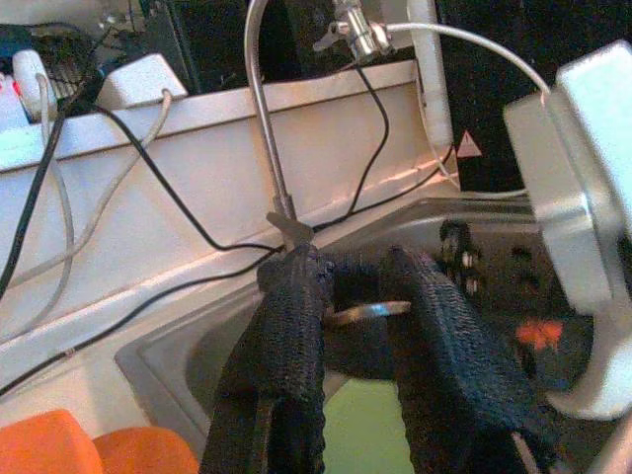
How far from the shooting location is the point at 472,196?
0.66 m

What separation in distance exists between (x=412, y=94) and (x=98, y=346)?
26.89 inches

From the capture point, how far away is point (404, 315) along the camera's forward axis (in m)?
0.08

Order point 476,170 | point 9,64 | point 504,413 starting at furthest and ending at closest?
point 476,170, point 9,64, point 504,413

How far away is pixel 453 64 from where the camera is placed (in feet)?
2.00

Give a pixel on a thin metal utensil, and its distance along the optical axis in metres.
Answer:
(367, 314), 0.082 metres

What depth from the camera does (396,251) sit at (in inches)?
3.91

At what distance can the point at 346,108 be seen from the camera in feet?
2.25

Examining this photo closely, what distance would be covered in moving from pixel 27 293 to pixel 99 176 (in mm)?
144

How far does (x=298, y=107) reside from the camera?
61.8 centimetres

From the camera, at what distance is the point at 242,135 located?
56.0 centimetres

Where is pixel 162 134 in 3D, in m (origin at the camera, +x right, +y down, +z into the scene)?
(-0.190, -0.128, 0.480)

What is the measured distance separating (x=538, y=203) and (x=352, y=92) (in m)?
0.59

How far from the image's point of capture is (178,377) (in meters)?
0.36

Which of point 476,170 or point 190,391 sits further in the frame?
point 476,170

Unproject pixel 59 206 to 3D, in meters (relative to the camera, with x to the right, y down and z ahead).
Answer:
(-0.277, -0.036, 0.422)

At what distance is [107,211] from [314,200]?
318 mm

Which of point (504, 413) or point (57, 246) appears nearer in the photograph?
point (504, 413)
